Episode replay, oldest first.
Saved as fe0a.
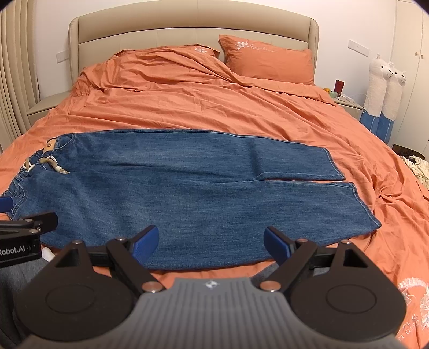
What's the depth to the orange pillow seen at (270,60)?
1052 millimetres.

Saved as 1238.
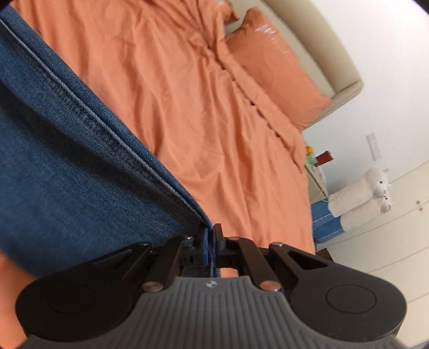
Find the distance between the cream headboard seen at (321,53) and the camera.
841 millimetres.

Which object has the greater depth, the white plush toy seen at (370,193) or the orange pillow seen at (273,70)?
The white plush toy.

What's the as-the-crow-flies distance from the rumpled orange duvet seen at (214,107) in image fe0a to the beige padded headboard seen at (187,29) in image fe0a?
856 millimetres.

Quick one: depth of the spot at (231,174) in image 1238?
394 millimetres.

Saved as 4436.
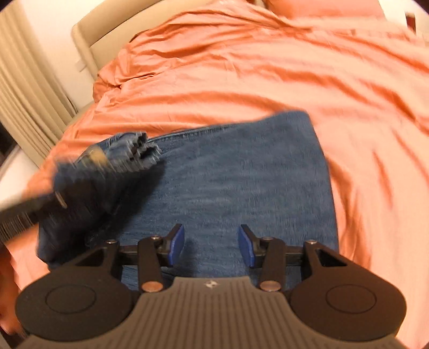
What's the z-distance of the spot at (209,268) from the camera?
158 millimetres.

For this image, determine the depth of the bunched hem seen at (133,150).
219 millimetres.

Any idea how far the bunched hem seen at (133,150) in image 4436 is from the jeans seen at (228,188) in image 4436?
117 millimetres.

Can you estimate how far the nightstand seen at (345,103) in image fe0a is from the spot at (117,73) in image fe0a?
1678 millimetres.

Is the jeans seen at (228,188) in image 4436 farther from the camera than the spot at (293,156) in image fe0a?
No.

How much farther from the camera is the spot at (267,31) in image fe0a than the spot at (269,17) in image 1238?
360 millimetres.

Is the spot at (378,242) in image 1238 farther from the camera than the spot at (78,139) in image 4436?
Yes.

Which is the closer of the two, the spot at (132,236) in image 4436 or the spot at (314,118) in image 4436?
The spot at (132,236) in image 4436.

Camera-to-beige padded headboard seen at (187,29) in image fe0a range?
1074 millimetres.

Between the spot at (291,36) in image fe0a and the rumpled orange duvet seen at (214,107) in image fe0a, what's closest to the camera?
The rumpled orange duvet seen at (214,107) in image fe0a.

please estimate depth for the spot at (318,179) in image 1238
1262 millimetres.

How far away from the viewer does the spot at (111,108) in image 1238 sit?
270 millimetres.

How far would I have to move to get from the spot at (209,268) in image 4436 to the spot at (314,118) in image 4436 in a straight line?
219 millimetres.

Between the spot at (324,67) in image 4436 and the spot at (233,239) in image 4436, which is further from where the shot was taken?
The spot at (324,67) in image 4436.

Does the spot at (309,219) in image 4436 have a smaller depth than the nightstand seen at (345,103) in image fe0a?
Yes.

